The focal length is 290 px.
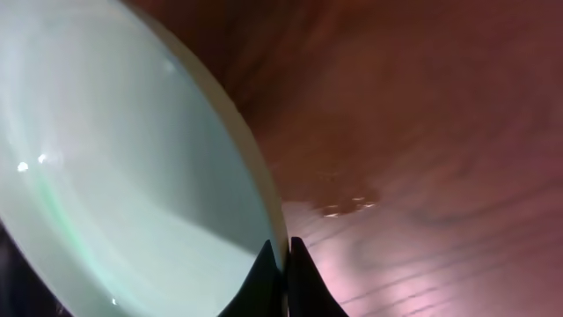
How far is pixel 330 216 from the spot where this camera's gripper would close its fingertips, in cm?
19.7

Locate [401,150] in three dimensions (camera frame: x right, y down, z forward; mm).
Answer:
(112, -7, 261)

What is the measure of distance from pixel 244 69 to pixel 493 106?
22.5 centimetres

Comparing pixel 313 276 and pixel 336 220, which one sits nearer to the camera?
pixel 313 276

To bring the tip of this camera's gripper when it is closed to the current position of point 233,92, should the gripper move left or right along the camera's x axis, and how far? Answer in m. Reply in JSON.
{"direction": "left", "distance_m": 0.045}

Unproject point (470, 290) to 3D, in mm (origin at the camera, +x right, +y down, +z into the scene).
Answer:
(180, 125, 266)

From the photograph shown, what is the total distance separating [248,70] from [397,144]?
15.8cm

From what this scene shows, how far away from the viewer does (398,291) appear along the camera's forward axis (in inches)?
11.04

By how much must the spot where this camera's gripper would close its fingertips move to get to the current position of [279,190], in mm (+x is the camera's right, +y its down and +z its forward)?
(1, -1, 196)

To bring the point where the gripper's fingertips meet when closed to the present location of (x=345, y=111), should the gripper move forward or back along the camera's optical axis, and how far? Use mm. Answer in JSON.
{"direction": "forward", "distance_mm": 172}

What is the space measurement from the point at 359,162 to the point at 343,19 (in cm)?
13.1

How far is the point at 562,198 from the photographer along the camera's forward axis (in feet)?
0.792

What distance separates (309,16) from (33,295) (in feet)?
1.576

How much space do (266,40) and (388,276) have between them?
25.9 cm

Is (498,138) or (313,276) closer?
(313,276)

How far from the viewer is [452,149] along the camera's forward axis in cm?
25.2

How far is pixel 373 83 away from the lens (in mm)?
258

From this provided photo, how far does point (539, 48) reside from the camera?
229mm

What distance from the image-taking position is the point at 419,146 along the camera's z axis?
25.8cm

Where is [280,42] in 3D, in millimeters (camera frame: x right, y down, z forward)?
(1, -109, 270)

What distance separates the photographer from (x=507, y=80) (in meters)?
0.237

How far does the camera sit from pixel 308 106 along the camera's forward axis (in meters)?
0.273

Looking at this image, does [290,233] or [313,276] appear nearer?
[313,276]

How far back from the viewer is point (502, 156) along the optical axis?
24.5 centimetres

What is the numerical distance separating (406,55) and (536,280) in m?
0.233
